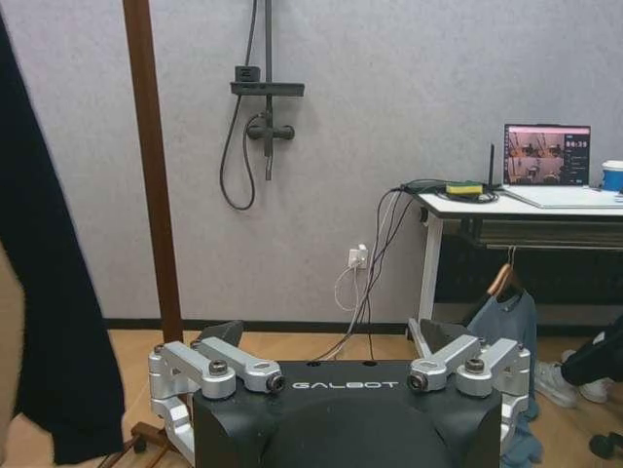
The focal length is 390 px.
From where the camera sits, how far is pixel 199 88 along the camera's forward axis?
4.980 feet

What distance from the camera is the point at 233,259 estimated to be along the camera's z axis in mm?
1732

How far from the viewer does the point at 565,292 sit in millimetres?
1562

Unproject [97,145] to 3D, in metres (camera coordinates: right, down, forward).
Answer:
(-0.903, -0.388, 1.585)

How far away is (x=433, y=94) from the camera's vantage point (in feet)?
5.005

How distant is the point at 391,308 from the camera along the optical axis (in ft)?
5.908

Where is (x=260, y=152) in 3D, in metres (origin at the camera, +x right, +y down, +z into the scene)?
(-0.222, -0.357, 1.588)

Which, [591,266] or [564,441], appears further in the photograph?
[591,266]

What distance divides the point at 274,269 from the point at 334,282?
0.278 meters

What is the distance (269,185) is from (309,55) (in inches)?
21.21

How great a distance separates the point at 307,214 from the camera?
1.671 metres

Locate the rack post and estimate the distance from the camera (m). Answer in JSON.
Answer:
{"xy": [151, 166], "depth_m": 0.838}

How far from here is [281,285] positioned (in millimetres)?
1770

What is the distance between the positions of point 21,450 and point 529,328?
67.60 inches

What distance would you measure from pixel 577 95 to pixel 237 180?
142.7cm

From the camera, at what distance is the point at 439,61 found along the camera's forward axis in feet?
4.889

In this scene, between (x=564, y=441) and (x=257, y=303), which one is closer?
(x=564, y=441)

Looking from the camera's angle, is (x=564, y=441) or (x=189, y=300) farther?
(x=189, y=300)
